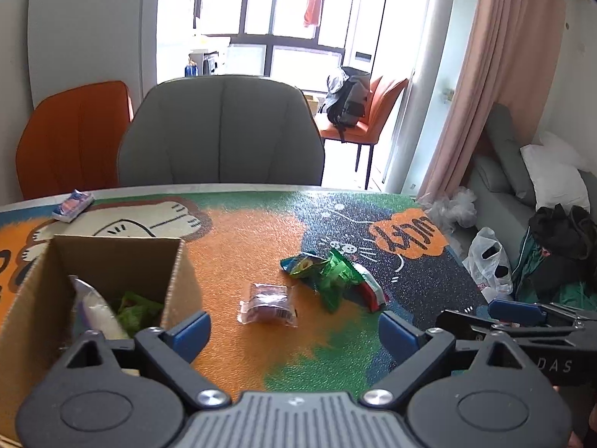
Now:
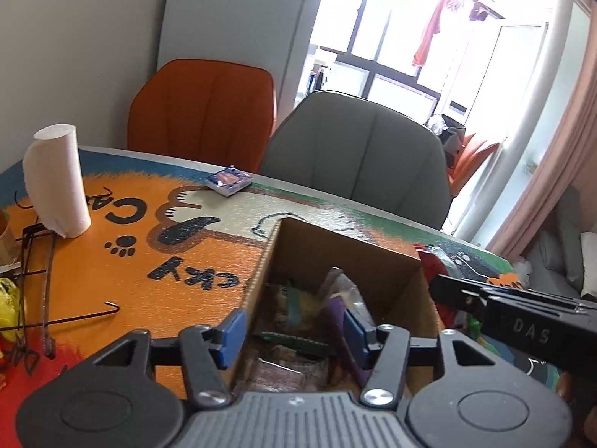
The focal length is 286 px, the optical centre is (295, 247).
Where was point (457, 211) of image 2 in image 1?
[382, 158]
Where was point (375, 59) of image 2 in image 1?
[270, 32]
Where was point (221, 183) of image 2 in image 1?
[64, 211]
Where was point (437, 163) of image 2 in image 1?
[298, 116]
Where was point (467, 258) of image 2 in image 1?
[340, 207]
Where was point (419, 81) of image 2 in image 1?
[320, 42]
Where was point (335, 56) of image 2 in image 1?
[228, 39]
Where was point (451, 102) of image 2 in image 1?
[357, 53]
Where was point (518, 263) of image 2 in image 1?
[459, 193]
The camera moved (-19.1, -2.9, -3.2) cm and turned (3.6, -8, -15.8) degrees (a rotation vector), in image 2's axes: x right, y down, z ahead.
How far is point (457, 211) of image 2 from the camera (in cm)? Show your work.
In image 1: (382, 158)
Lens distortion: too large to triangulate
Depth by eye ≈ 194.3 cm
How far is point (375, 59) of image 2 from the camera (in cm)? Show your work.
In image 1: (270, 32)
Lens distortion: too large to triangulate
Depth by eye ≈ 250.4 cm
